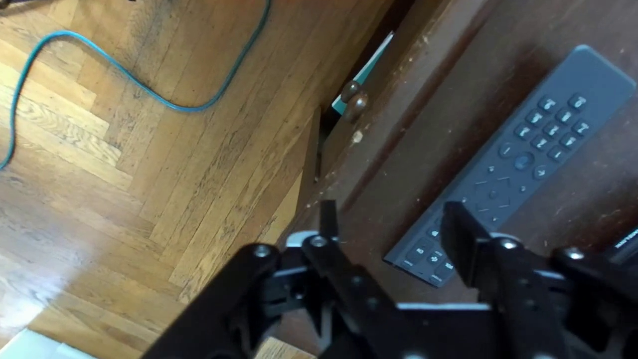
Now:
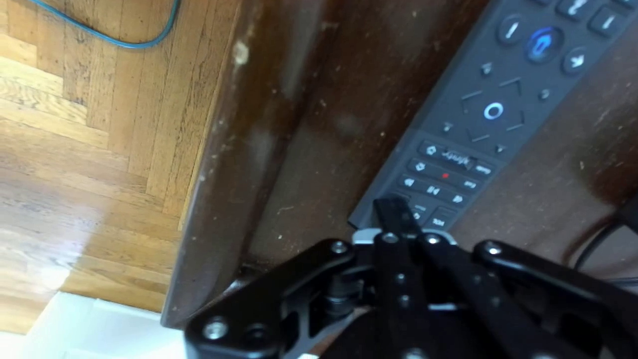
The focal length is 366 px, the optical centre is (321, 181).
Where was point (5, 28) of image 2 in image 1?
[76, 76]
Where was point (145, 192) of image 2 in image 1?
[148, 237]
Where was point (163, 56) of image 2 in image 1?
[203, 121]
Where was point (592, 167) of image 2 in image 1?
[552, 246]
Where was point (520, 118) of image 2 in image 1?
[507, 201]
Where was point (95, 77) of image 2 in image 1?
[138, 128]
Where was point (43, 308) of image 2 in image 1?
[3, 345]
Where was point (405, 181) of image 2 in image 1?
[432, 232]
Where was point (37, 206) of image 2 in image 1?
[39, 235]
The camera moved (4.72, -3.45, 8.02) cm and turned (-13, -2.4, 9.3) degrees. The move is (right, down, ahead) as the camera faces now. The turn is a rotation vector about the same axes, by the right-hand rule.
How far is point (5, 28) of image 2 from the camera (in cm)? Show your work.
Same point in image 1: (76, 76)
Lens distortion: small
Without the rotation = (76, 76) rotated by (13, 2.4, -9.3) degrees = (57, 27)
Parallax in x = 57 − 5 = 52 px
Pixels from centre = 57 − 321 = -264 px
Depth = (focal length × move right − pixels from centre × move ahead) / parallax = (366 × 4.72 − (-264) × 8.02) / 52 = (1727.52 − (-2117.28)) / 52 = 3844.8 / 52 = 73.9 cm
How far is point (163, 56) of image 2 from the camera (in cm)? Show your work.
Same point in image 1: (203, 121)
Lens distortion: small
Without the rotation = (203, 121) rotated by (13, 2.4, -9.3) degrees = (198, 53)
Parallax in x = 198 − 163 = 35 px
Pixels from centre = 198 − 321 = -123 px
Depth = (focal length × move right − pixels from centre × move ahead) / parallax = (366 × 4.72 − (-123) × 8.02) / 35 = (1727.52 − (-986.46)) / 35 = 2713.98 / 35 = 77.5 cm
